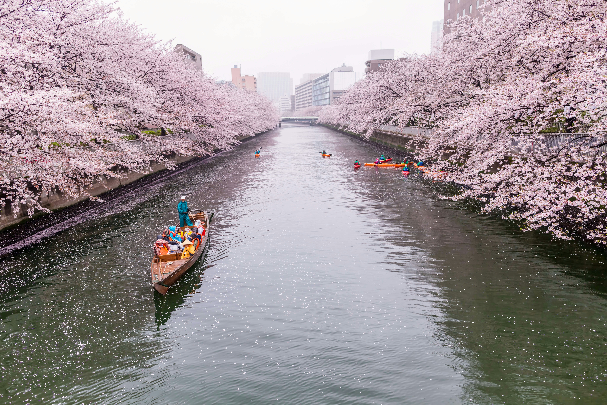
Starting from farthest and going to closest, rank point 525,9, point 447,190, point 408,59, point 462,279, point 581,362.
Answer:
point 408,59 → point 447,190 → point 525,9 → point 462,279 → point 581,362

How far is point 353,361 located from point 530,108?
31.4ft

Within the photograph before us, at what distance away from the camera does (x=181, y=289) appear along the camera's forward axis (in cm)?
1111

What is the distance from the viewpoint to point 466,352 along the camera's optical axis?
310 inches

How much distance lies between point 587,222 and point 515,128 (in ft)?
13.7

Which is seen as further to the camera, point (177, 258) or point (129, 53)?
point (129, 53)

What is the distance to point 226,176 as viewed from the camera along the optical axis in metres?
30.4

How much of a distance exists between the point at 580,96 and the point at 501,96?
2.31m

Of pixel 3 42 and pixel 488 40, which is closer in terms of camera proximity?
pixel 3 42

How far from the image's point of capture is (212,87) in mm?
47031

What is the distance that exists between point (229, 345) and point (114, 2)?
21.2 metres

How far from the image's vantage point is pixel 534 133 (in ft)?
38.9

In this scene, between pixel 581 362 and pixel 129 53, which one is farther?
pixel 129 53

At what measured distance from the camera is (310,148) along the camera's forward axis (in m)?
52.4

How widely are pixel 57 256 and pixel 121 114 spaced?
1350 cm

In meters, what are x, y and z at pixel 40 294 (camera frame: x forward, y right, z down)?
(10.96, -8.14, 2.85)

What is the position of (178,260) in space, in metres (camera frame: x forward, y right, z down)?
(11.65, -4.11, 1.90)

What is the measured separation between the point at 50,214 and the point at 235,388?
1573cm

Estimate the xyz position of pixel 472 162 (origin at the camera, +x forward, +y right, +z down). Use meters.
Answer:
(15.12, 7.22, -1.71)

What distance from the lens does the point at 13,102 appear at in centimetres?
1179

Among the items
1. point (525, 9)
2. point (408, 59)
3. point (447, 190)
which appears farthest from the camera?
point (408, 59)

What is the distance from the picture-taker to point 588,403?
647cm

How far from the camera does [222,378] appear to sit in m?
7.35
